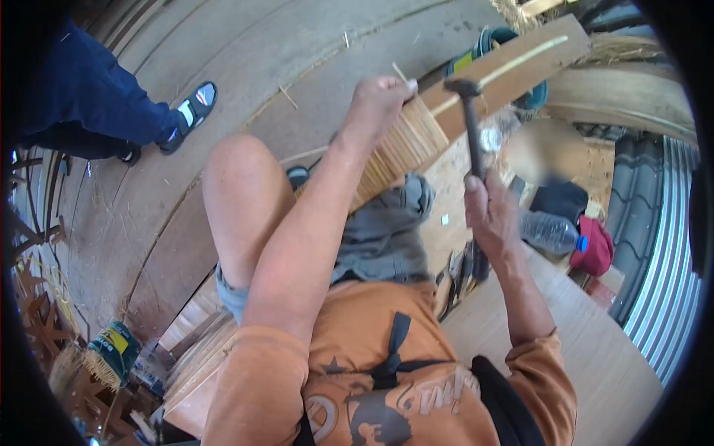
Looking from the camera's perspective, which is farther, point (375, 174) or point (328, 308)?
point (375, 174)

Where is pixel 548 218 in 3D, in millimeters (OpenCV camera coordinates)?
(405, -3, 363)

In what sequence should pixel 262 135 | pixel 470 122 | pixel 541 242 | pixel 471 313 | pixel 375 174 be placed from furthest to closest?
pixel 262 135, pixel 471 313, pixel 541 242, pixel 375 174, pixel 470 122

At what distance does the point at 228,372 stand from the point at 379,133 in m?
0.289

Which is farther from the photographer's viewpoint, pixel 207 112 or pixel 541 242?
pixel 207 112

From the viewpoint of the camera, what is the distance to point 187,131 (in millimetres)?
559

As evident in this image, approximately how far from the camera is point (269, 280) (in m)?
0.200

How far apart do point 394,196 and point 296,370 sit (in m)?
0.256

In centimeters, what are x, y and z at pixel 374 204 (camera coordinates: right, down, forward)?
(2.3, -2.2, 32.8)

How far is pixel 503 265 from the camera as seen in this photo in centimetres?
23.3

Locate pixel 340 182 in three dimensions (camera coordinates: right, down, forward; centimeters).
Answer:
(-1.8, -3.8, 23.4)

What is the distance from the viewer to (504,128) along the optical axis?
491 mm

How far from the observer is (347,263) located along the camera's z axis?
0.331m

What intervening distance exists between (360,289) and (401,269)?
6.9cm

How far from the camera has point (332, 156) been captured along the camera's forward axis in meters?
0.227

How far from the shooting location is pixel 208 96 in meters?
0.549

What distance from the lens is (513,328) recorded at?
0.266 m

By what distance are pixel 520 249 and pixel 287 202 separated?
0.965 ft

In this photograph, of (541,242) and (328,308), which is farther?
(541,242)

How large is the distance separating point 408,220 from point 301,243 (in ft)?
0.591

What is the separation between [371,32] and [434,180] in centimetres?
65.0

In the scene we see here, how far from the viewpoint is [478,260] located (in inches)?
11.74

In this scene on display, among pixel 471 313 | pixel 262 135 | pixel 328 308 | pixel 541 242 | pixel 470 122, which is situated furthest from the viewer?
pixel 262 135
